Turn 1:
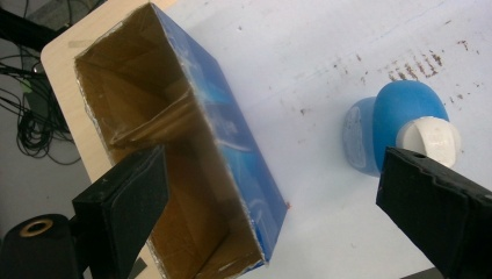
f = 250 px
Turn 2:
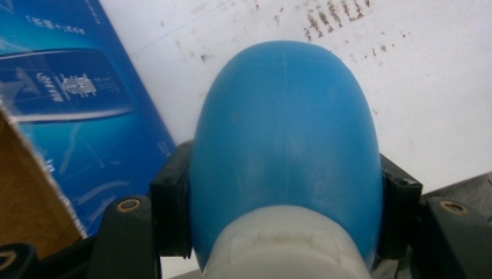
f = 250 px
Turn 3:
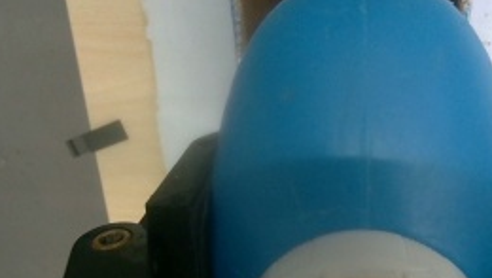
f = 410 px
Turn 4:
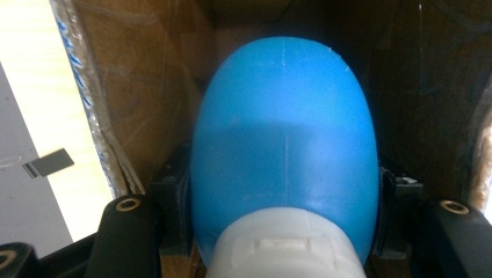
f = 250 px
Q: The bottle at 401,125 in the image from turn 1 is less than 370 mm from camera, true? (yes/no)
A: Yes.
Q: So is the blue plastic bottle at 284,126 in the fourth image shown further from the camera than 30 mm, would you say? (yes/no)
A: Yes.
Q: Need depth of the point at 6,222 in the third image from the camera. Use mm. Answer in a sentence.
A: The depth is 1311 mm.
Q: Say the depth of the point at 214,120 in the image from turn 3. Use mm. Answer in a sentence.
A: I'd say 385 mm.
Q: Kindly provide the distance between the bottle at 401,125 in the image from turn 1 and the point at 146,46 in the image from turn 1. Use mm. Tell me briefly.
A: Somewhere around 262 mm.
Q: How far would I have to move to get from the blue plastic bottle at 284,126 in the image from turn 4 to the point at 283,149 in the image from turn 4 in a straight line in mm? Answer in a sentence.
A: I'd say 6 mm.
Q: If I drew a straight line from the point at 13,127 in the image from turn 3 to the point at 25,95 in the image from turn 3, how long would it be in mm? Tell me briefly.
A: approx 103 mm
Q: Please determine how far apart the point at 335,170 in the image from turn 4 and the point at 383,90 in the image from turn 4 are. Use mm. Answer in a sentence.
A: It's about 67 mm.
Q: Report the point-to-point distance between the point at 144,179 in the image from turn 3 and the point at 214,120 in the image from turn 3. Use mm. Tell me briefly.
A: Roughly 106 mm in a straight line.
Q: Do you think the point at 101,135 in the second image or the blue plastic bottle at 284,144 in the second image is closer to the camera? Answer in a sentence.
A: The blue plastic bottle at 284,144 in the second image is closer to the camera.
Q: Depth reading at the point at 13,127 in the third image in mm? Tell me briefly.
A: About 1213 mm from the camera.
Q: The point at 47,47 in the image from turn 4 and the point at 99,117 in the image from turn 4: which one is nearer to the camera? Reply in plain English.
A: The point at 99,117 in the image from turn 4, it seems.
